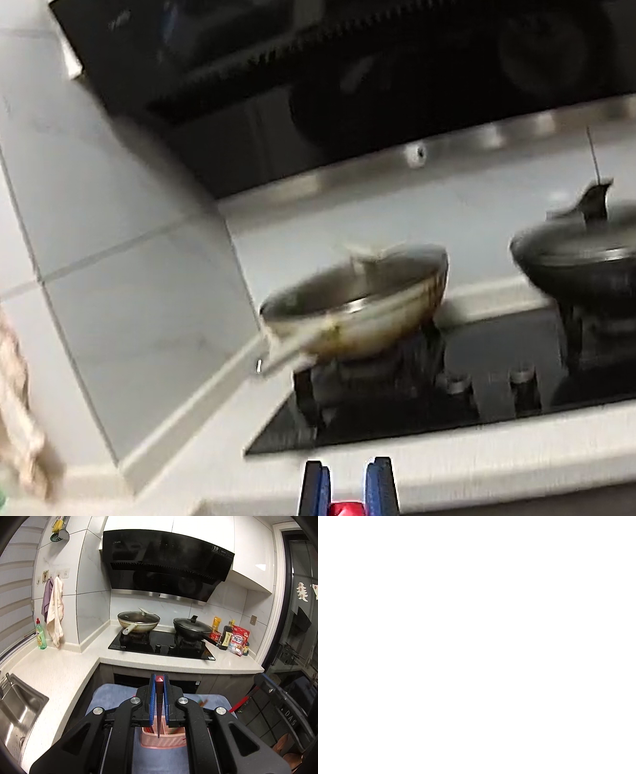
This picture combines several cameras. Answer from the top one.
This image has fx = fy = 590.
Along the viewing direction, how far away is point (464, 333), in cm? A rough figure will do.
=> 109 cm
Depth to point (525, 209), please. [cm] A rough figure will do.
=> 112 cm
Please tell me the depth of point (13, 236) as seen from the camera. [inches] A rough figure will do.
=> 31 in
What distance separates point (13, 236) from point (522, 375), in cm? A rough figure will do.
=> 75 cm
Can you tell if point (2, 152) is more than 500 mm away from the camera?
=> yes
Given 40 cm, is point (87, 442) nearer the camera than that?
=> no
